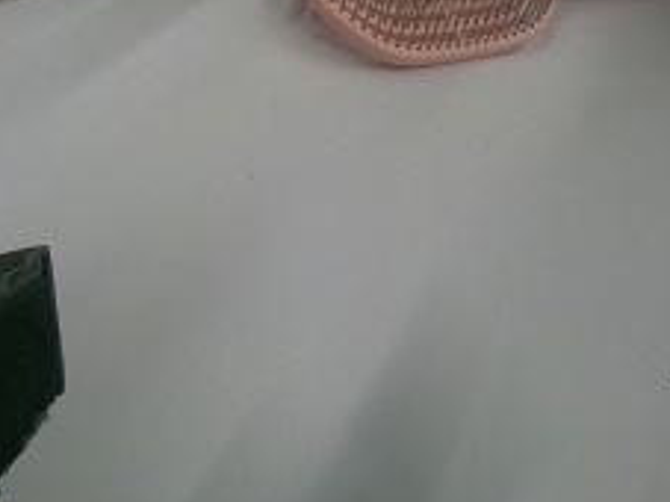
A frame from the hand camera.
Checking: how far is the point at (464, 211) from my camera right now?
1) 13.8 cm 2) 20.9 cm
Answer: 2
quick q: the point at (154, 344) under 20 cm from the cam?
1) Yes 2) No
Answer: 1
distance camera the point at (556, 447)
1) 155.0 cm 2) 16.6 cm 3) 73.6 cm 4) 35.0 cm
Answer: 2
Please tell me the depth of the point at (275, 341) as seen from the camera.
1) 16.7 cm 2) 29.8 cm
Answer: 1
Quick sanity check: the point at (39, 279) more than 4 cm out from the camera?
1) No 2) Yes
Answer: 2
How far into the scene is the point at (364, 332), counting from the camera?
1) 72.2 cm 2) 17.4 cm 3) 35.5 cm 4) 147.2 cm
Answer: 2
